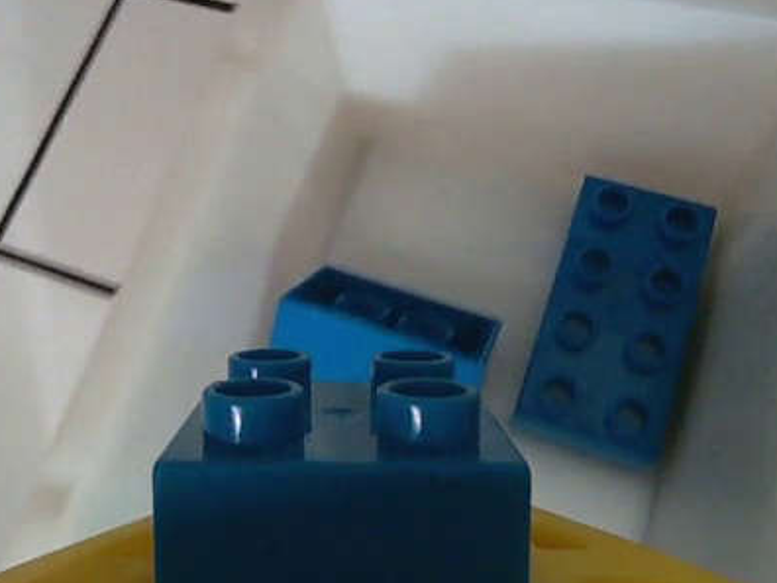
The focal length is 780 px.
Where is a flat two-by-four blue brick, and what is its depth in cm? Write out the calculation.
Position in the image: (619, 317)
Opposite edges: (584, 449), (656, 192)
Span in the image = sqrt((656 - 584)^2 + (449 - 192)^2) = 267 px
Actual span ≈ 6.4 cm
Distance from the camera = focal length * actual span / span in the image = 780 * 6.4 / 267 = 18.7 cm
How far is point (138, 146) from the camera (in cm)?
24.1
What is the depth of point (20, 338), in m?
0.226
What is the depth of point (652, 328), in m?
0.173
